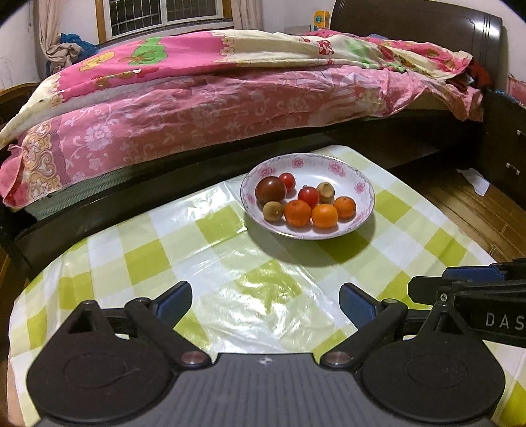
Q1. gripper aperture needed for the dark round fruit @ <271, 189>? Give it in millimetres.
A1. Approx. 41 millimetres.

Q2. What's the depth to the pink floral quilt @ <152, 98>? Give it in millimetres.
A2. Approx. 298 millimetres.

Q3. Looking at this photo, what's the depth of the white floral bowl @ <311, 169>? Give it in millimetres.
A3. Approx. 388 millimetres.

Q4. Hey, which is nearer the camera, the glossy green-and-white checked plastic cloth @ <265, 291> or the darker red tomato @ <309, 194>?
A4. The glossy green-and-white checked plastic cloth.

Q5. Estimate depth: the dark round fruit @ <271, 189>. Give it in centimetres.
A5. Approx. 32.0 centimetres.

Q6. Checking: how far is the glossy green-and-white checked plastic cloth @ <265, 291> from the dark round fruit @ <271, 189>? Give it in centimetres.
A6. Approx. 13.4 centimetres.

